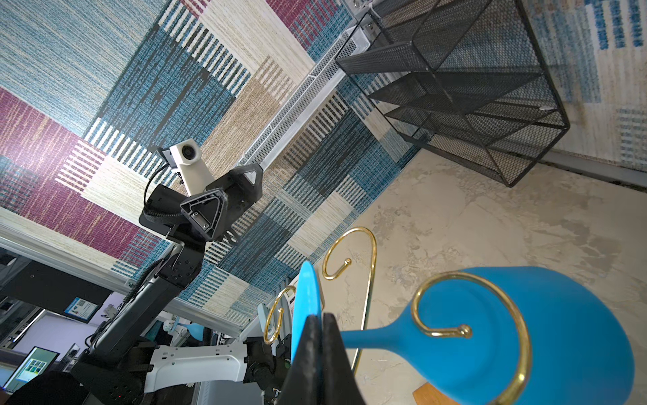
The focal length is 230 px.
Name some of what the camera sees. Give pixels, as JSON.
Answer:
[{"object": "wine glass rack", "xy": [374, 255]}]

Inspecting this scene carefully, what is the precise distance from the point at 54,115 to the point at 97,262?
0.408 meters

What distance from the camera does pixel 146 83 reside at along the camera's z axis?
55.8cm

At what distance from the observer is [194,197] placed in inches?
12.34

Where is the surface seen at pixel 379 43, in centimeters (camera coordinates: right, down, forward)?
(14.2, -35.2, 54.6)

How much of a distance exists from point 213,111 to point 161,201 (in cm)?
32.0

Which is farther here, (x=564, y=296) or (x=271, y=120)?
(x=271, y=120)

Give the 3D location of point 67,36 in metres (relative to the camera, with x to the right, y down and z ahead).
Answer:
(-0.549, -0.332, 0.494)

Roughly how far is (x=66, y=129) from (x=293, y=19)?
2.011 ft

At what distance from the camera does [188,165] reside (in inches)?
14.04

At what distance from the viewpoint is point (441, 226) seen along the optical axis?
527 mm

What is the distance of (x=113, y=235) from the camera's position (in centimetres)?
68.2

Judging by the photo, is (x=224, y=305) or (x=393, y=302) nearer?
(x=393, y=302)

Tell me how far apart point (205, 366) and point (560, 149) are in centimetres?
84.2

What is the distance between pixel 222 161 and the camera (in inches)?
26.46

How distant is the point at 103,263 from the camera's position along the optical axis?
0.709 m

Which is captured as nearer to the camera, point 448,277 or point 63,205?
point 448,277

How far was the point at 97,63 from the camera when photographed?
0.523 metres
